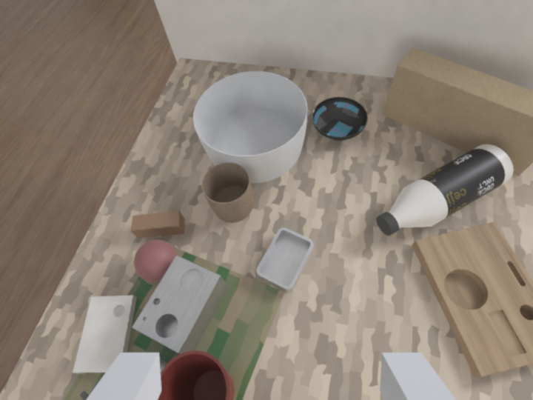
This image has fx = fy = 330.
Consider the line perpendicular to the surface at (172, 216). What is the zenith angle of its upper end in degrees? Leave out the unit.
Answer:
0
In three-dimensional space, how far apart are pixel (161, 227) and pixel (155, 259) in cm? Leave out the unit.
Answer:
6.5
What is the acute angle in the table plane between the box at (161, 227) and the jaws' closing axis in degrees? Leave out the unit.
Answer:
4
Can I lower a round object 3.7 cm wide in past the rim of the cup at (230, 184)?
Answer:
Yes.
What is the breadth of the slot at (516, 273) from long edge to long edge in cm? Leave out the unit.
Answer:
0.7
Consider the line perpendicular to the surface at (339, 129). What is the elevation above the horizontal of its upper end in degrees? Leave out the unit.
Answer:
90
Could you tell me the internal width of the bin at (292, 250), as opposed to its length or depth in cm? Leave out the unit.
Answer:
4.6
